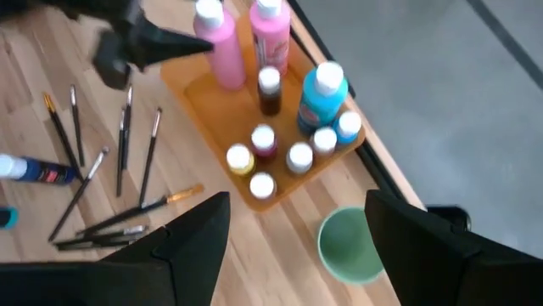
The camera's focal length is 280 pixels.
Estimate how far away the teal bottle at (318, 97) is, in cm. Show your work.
Physical size ≈ 4.4 cm
Edge pixels: (302, 95), (342, 102)
Apparent size = √((342 - 302)² + (102 - 95)²) = 41 px
Depth = focal length × physical size / apparent size = 280 × 4.4 / 41 = 30.0 cm
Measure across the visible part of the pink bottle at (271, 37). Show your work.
Physical size ≈ 4.4 cm
Edge pixels: (254, 37), (288, 37)
Apparent size = 288 - 254 = 34 px
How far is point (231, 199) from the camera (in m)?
0.412
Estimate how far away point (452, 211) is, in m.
0.394
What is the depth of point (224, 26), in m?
0.300
